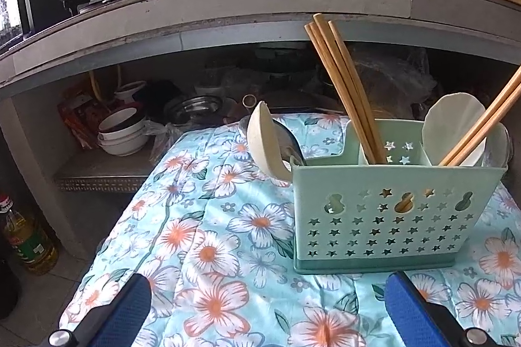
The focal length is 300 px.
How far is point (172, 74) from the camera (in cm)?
104.2
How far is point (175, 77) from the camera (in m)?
1.045
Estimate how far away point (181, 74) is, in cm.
102.8
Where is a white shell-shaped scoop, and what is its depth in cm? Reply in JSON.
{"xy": [262, 136], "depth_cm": 20.1}
